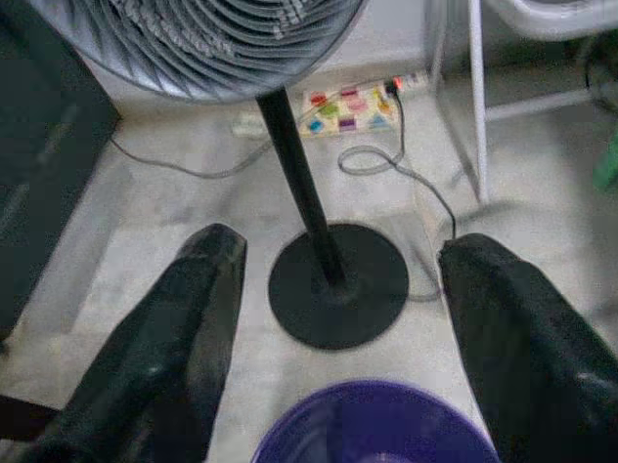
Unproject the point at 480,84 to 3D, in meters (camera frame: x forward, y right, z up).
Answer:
(0.747, 0.327, 0.280)

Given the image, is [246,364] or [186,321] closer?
[186,321]

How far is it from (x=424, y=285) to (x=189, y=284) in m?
0.757

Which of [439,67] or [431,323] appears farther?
[439,67]

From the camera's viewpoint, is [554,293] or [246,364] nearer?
[554,293]

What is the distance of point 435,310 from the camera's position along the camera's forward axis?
749 mm

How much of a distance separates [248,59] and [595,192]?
0.802m

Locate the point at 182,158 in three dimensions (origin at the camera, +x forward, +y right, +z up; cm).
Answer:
(114.3, -36.6, 21.1)

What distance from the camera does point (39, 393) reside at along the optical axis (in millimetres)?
825

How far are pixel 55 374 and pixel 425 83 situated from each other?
112.4cm

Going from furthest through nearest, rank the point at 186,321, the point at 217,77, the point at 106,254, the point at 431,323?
the point at 106,254 → the point at 431,323 → the point at 217,77 → the point at 186,321

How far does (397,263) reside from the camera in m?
0.799

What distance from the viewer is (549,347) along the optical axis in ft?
0.197

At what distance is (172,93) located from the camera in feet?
1.061

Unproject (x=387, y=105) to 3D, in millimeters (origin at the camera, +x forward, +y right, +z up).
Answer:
(1053, 210, 336)

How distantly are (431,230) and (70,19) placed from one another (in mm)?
713

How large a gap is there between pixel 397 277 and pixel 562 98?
0.483m

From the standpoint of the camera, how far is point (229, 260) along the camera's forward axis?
8.1 centimetres

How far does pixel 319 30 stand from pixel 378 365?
591mm

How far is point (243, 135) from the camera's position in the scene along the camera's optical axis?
113.6cm

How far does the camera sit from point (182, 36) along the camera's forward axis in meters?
0.308

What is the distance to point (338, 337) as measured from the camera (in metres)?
0.750

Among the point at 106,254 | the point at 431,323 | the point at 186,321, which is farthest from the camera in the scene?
the point at 106,254
